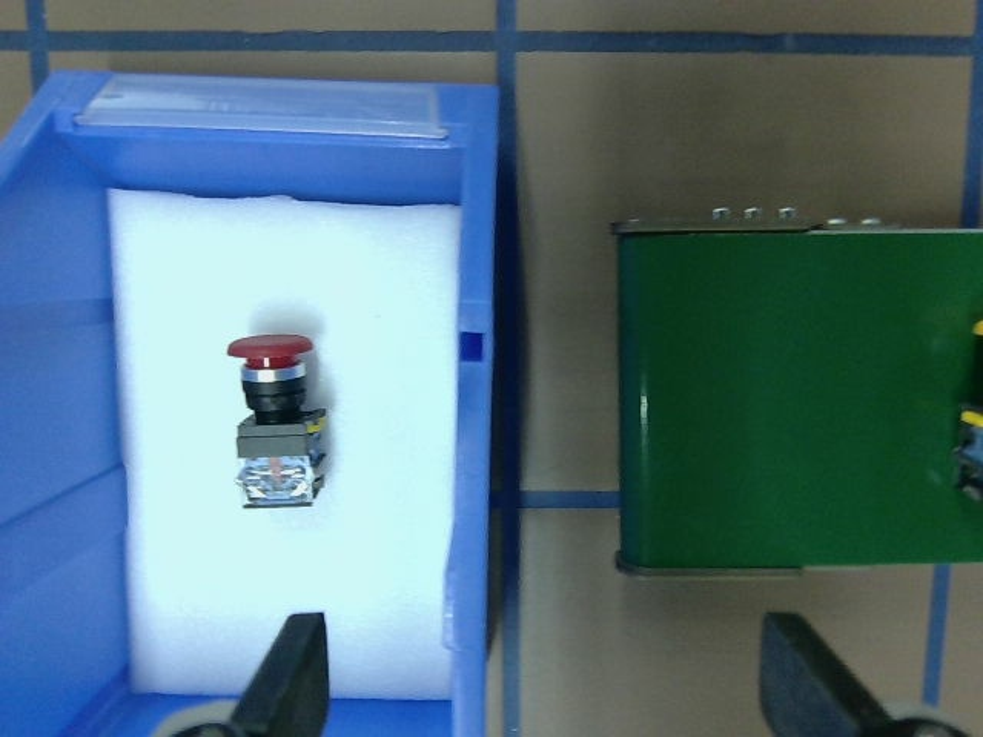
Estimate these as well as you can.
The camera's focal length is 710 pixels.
Distance the end effector must still advance to draw even with the red button (centimeters)?
=> Looks like 17.7cm.
Distance the end effector must still advance to draw even with the blue bin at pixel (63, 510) (centimeters)?
=> Looks like 15.7cm.
Where is the blue bin left-right relative to the gripper fingers, and how far (centimeters)?
=> 20.7cm left to line up with the blue bin.
What lateral offset do the fingertips have to make up to be aligned with the red button (centimeters)?
=> For the red button: 12.0cm left.
